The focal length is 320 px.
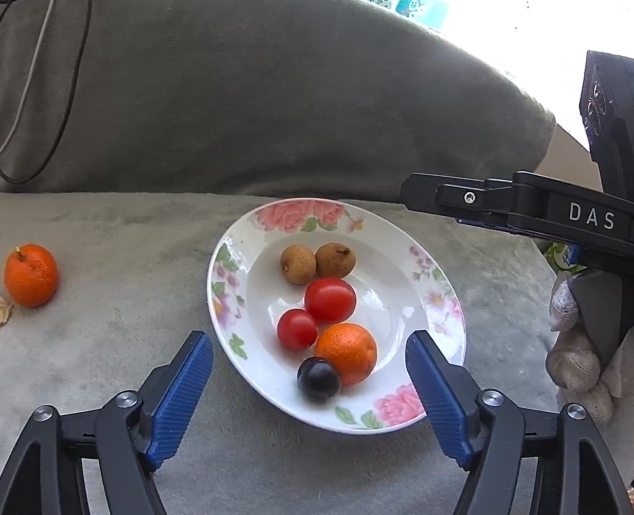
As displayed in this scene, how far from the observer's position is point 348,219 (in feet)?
0.84

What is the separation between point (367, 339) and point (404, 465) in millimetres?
85

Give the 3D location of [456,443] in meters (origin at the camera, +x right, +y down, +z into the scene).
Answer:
(0.036, 0.047, 0.065)

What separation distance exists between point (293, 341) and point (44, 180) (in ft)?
0.89

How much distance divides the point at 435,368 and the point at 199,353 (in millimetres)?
77

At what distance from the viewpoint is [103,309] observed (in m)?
0.16

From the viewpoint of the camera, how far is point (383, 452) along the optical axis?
0.16 metres

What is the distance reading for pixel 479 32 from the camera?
0.93 meters

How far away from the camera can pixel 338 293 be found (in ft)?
0.65

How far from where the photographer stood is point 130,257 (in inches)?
7.66

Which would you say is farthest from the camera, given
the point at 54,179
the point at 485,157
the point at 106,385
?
the point at 485,157

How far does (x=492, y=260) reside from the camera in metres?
0.34

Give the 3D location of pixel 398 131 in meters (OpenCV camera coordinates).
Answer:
(0.084, -0.128, 0.299)

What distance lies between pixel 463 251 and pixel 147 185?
33.5 cm

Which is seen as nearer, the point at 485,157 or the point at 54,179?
the point at 54,179

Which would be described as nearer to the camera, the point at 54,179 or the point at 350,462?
the point at 350,462

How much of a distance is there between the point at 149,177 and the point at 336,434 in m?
0.26

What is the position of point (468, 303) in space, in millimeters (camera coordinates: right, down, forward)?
(143, 44, 274)

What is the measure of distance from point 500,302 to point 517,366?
0.08 metres

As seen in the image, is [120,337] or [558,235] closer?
[558,235]

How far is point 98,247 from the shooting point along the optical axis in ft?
0.62

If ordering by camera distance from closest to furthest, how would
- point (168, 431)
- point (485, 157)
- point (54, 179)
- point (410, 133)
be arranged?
point (168, 431)
point (54, 179)
point (410, 133)
point (485, 157)

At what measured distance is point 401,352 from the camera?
0.21 metres
